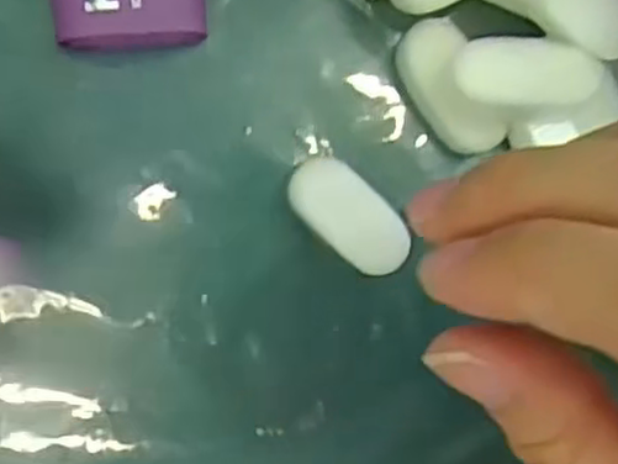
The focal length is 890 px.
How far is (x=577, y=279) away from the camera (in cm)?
12.1

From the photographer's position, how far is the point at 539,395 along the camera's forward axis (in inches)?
5.59

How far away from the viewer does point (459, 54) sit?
0.209 m

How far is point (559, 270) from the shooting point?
12.3 cm

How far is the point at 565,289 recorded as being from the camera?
0.122 m

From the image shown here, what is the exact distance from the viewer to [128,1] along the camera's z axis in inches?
7.99

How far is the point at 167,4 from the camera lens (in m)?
0.206

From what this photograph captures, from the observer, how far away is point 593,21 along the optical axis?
208mm

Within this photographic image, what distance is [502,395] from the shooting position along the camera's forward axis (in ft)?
0.470

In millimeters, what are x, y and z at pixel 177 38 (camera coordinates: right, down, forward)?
(-31, -44, 212)
